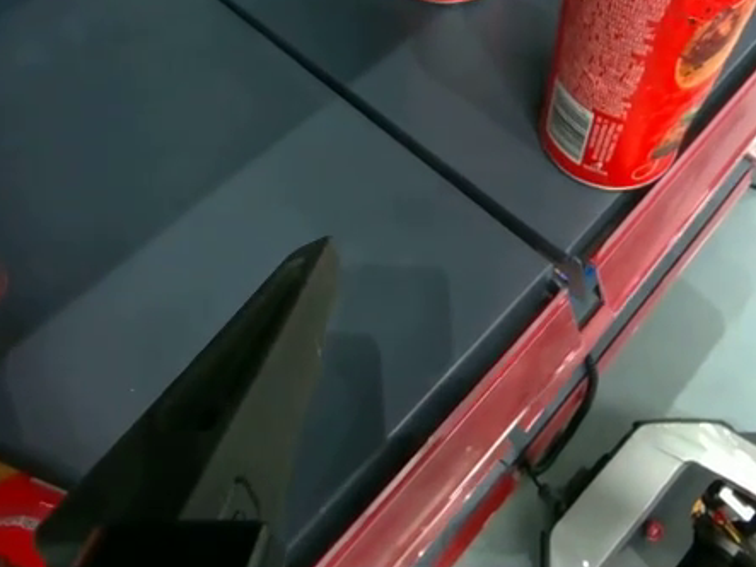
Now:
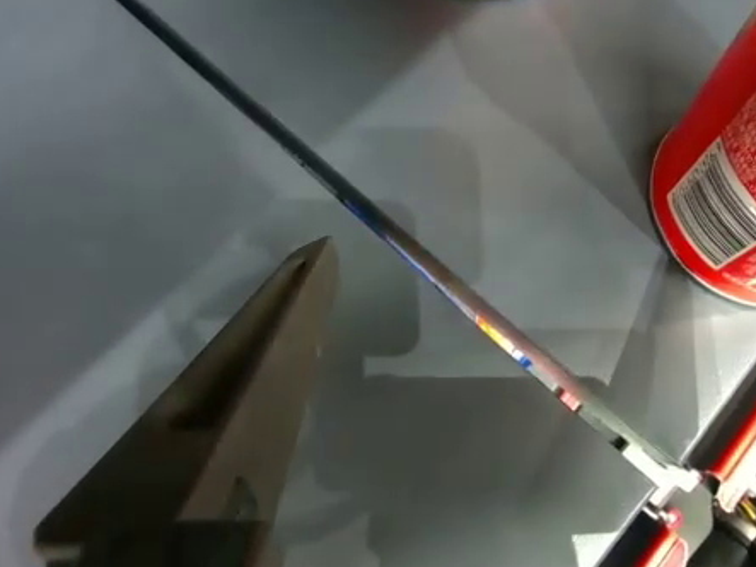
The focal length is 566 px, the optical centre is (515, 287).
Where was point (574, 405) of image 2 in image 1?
hidden
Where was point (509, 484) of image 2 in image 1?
[456, 291]
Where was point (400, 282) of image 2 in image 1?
[389, 185]
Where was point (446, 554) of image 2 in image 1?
[417, 329]
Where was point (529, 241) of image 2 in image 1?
[468, 161]
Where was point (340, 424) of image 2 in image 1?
[352, 261]
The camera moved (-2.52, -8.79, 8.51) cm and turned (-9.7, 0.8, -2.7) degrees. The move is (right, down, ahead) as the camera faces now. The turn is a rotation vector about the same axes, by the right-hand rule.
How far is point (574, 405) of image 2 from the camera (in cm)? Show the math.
Same point in image 1: hidden, so can't triangulate
Depth ≈ 14.8 cm
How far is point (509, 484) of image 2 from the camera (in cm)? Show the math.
Same point in image 1: (456, 291)
Lens distortion: small
With the camera's turn undone = (456, 291) rotated by (9.7, -0.8, 2.7) degrees = (449, 191)
Shift in y = 191 - 484 = -293 px
Pixels from centre = 191 - 287 = -96 px
Depth = (focal length * move down - pixels from centre * move ahead) / shift = (566 * (-8.79) - (-96) * 8.51) / (-293) = (-4975.14 - (-816.96)) / (-293) = -4158.18 / (-293) = 14.2 cm
